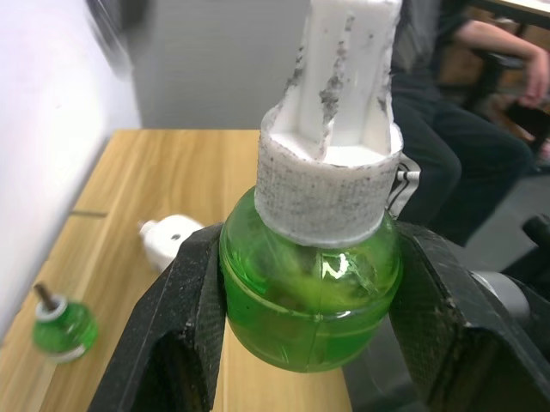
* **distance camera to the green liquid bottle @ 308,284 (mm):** 65
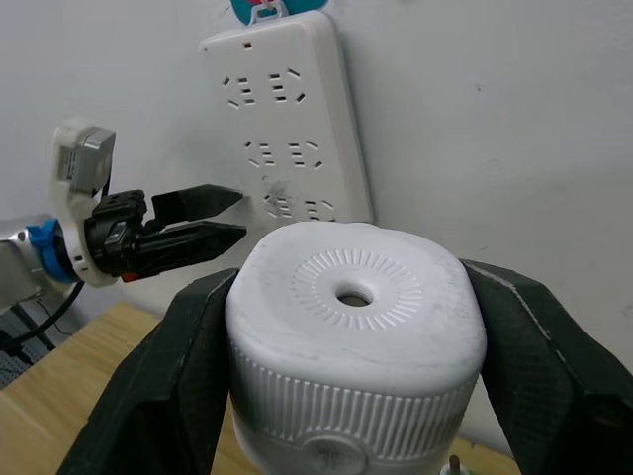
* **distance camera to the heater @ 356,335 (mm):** 73
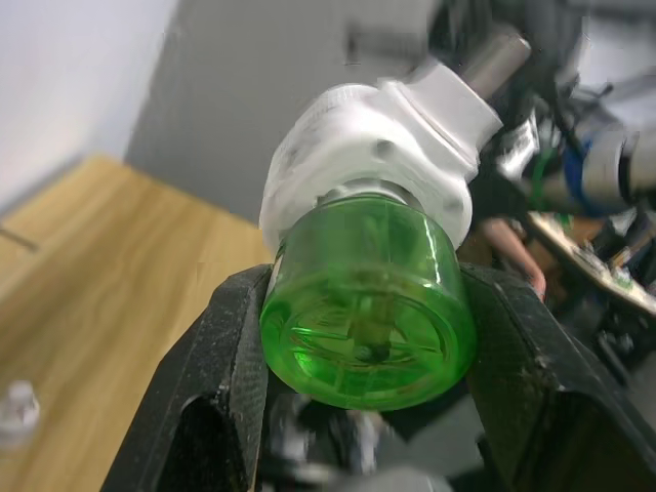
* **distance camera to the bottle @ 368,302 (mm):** 75
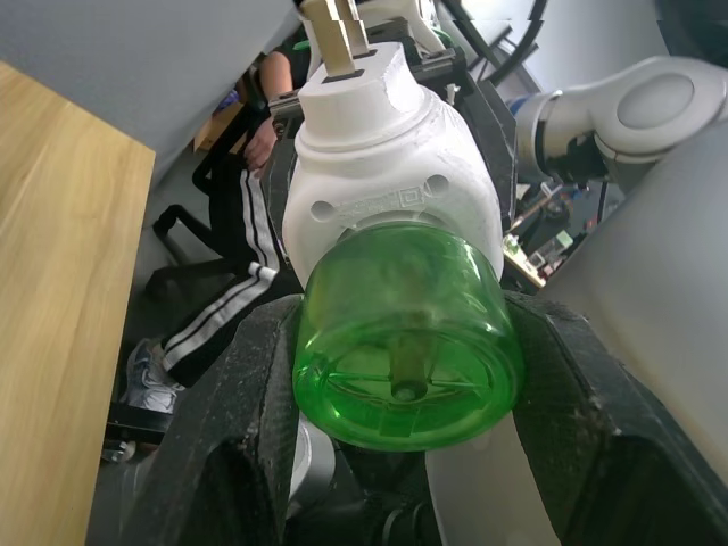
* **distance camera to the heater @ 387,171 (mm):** 96
